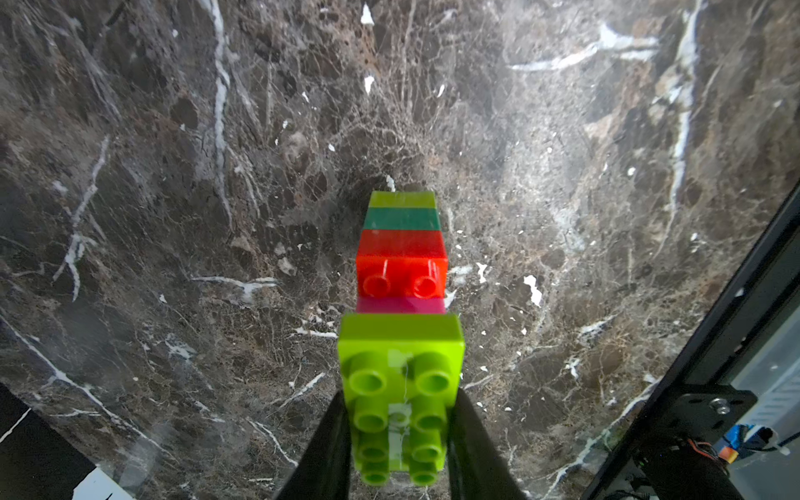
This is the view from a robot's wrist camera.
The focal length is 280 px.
Can I get the width of the red toy brick at (401, 259)?
1: 0.08 meters
2: 0.13 meters
3: 0.05 meters
4: 0.03 meters
4: 0.03 meters
Estimate the true distance between the red toy brick at (401, 259) and the lime green brick at (401, 353).
1: 0.06 meters
2: 0.03 meters
2: 0.03 meters
Give me the width of the lime green brick at (401, 353), please.
1: 0.02 meters
2: 0.06 meters
3: 0.01 meters
4: 0.03 meters
4: 0.03 meters
